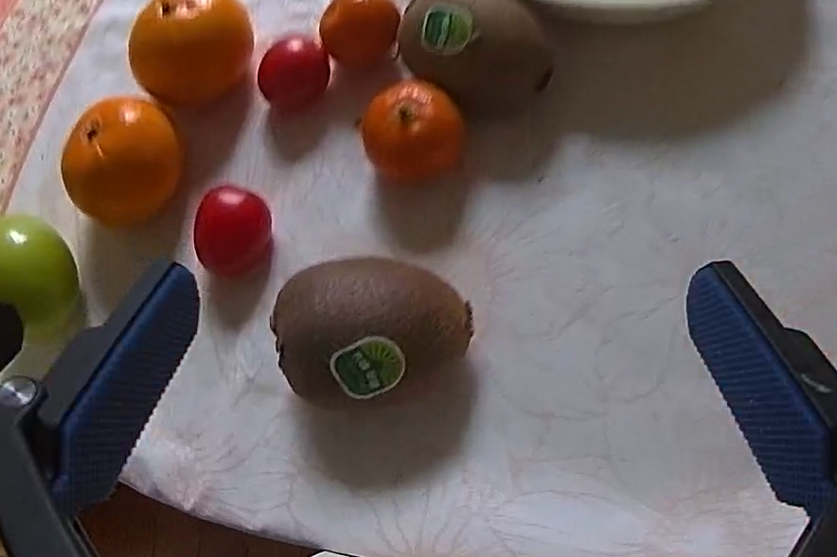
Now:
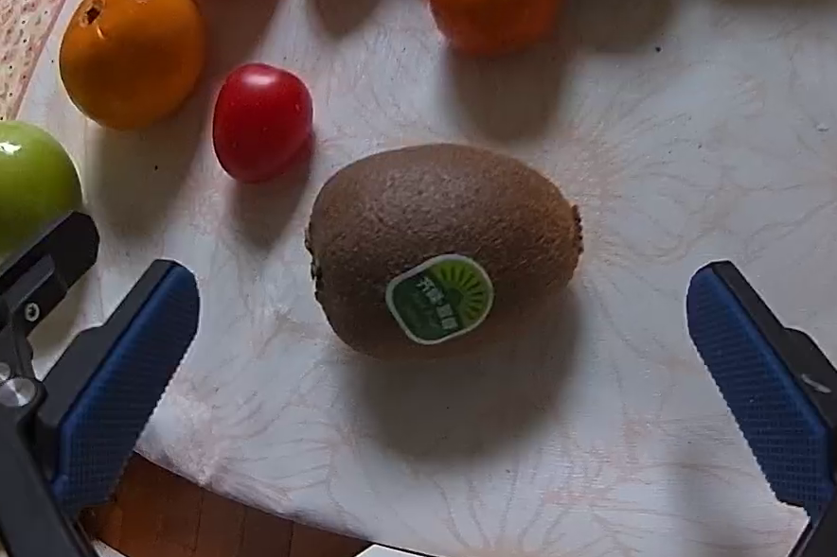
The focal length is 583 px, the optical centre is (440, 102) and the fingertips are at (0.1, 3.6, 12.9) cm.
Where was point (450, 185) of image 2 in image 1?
[375, 288]
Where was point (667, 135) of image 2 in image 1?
[545, 246]
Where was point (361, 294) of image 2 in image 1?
[312, 363]
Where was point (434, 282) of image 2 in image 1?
[363, 355]
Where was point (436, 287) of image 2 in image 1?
[364, 358]
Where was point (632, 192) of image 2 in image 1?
[514, 290]
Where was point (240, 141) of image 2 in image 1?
[215, 245]
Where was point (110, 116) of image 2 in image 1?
[102, 214]
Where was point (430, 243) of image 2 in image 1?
[360, 328]
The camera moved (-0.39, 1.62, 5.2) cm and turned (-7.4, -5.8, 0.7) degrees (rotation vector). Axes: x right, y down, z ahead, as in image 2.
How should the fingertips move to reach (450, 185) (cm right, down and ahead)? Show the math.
Match in image 1: (375, 288)
Lens distortion: too large to triangulate
Depth ~ 12.1 cm
Right of the camera = (x - centre x) * depth / focal length = (450 - 440) * 12.1 / 583 = 0.2 cm
Down from the camera = (y - centre y) * depth / focal length = (185 - 102) * 12.1 / 583 = 1.7 cm
From the fingertips = (right, down, depth) - fingertips = (0.2, 1.7, 12.1) - (0.1, 3.6, 12.9) = (0.1, -1.9, -0.8) cm
If I closed now, would that point be between the fingertips? no
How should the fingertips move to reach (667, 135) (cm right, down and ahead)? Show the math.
Match in image 1: (545, 246)
Lens distortion: too large to triangulate
Depth ~ 15.2 cm
Right of the camera ~ 6.3 cm
Down from the camera ~ 0.9 cm
From the fingertips = (right, down, depth) - fingertips = (6.3, 0.9, 15.2) - (0.1, 3.6, 12.9) = (6.2, -2.7, 2.3) cm
If I closed now, would that point be between the fingertips? no
